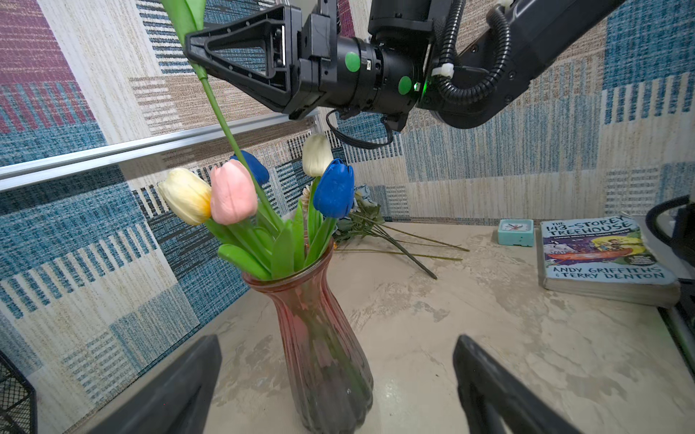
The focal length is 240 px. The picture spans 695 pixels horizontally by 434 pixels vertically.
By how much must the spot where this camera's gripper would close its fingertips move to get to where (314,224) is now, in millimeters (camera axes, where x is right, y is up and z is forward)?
(-19, 38, 145)

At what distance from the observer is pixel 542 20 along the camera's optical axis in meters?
0.19

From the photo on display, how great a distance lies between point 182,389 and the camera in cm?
7.1

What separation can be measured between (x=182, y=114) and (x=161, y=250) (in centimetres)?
29.1

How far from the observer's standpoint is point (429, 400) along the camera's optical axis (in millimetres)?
297

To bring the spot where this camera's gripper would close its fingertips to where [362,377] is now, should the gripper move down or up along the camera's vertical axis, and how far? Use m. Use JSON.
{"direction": "down", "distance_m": 0.135}

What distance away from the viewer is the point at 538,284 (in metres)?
0.41

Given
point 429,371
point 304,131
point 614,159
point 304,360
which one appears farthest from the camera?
point 304,131

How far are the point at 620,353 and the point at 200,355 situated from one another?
1.479ft

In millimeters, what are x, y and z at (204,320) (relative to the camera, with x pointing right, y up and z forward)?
(-315, -252, 592)

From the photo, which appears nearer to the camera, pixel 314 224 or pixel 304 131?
pixel 314 224

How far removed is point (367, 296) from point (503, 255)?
28.8 cm

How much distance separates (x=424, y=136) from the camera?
2.221ft

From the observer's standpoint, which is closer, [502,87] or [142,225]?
[502,87]

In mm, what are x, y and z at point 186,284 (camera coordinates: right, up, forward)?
(-343, -162, 566)

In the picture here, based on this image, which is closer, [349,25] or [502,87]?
[502,87]

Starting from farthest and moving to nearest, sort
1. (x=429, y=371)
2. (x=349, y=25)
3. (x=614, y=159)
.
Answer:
(x=349, y=25), (x=614, y=159), (x=429, y=371)

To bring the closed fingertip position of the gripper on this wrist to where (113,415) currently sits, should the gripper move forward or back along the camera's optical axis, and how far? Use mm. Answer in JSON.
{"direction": "back", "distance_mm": 35}

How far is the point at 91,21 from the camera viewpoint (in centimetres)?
43.0

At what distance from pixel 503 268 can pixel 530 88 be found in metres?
0.36

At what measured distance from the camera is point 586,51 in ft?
1.47

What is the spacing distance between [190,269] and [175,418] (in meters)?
0.59

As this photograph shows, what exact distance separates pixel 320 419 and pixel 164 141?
522 mm

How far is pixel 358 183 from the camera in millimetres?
876

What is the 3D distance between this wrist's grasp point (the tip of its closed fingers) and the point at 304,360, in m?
0.19

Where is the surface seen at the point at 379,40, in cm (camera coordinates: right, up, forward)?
(4.3, 14.9, 22.9)

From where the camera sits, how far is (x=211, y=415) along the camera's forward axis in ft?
1.17
